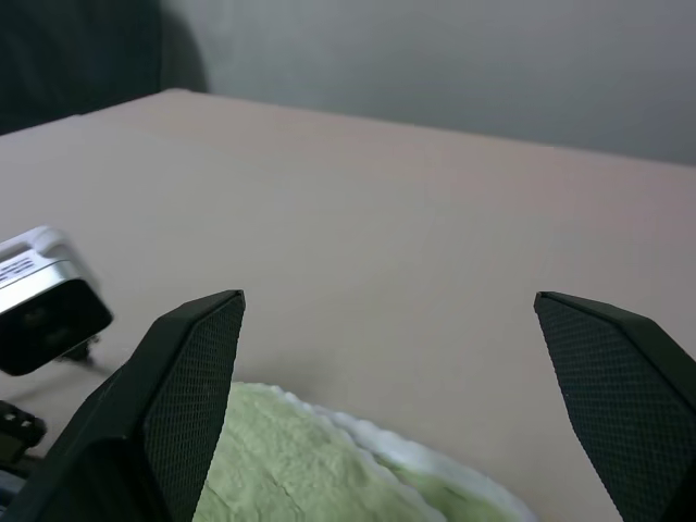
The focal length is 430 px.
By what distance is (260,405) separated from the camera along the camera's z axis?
201 mm

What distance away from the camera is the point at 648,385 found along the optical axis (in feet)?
0.218

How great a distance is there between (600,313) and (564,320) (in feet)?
0.036

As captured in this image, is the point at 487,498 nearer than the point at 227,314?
No

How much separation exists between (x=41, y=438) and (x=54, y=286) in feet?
0.277

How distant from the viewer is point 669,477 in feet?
0.205

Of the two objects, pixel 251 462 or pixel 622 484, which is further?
pixel 251 462

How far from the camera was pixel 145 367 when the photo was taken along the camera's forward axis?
0.215ft

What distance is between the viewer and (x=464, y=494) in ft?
0.542

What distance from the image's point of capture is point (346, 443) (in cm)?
18.4

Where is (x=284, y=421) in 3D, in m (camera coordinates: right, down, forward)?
(-0.026, 0.073, 0.193)

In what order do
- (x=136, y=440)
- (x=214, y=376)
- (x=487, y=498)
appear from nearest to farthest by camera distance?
(x=136, y=440), (x=214, y=376), (x=487, y=498)

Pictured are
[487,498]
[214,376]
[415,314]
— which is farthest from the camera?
[415,314]

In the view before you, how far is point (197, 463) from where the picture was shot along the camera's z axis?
7.3 centimetres

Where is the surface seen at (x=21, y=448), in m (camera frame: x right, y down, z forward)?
(-0.138, 0.081, 0.183)

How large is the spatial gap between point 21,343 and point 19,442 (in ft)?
0.194

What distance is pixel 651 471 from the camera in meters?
0.066

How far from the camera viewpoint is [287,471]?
173mm

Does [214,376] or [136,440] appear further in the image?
[214,376]

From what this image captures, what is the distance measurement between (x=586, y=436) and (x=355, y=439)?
0.124 metres

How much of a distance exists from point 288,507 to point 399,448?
52 mm

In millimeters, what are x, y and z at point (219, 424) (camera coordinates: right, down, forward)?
(-24, 33, 85)
